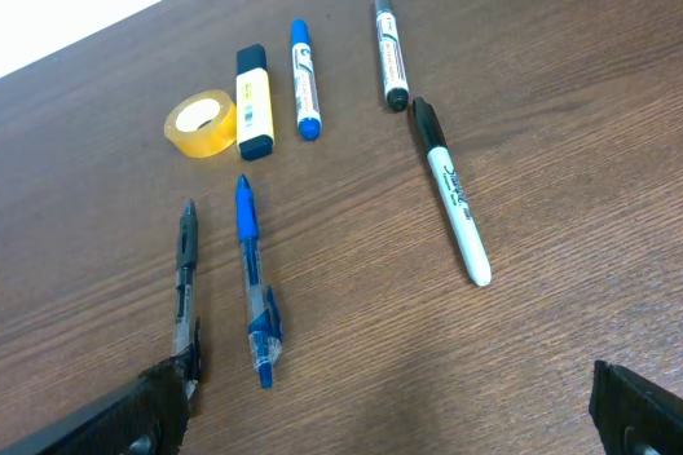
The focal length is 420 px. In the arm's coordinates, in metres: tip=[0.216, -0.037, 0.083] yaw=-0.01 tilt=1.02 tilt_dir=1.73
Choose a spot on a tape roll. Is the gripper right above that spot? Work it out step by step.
Tape roll: pixel (201, 126)
Going straight down, the gripper lands at: (452, 436)
Offset right in the image ≈ -0.171 m
Offset up in the image ≈ 0.209 m
Image right, in the arm's axes = (cos(yaw), sin(yaw)) = (cos(-0.01), sin(-0.01)) = (1.000, -0.010)
Image up, in the arm's axes = (-sin(yaw), cos(yaw)) = (0.010, 1.000)
Move = offset right · image right + offset up · image up = -0.171 · (1.000, -0.010) + 0.209 · (0.010, 1.000) = (-0.169, 0.211) m
Goal = tip + move = (0.216, -0.037) + (-0.169, 0.211) = (0.047, 0.174) m
Distance to move = √((-0.169)² + 0.211²) = 0.270 m
Lined up (within 0.02 m)? 0.270 ≥ 0.02, so no
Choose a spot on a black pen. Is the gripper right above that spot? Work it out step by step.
Black pen: pixel (185, 279)
Going straight down, the gripper lands at: (452, 436)
Offset right in the image ≈ -0.153 m
Offset up in the image ≈ 0.085 m
Image right, in the arm's axes = (cos(yaw), sin(yaw)) = (cos(-0.01), sin(-0.01)) = (1.000, -0.010)
Image up, in the arm's axes = (-sin(yaw), cos(yaw)) = (0.010, 1.000)
Move = offset right · image right + offset up · image up = -0.153 · (1.000, -0.010) + 0.085 · (0.010, 1.000) = (-0.152, 0.087) m
Goal = tip + move = (0.216, -0.037) + (-0.152, 0.087) = (0.064, 0.050) m
Distance to move = √((-0.152)² + 0.087²) = 0.175 m
Lined up (within 0.02 m)? 0.175 ≥ 0.02, so no
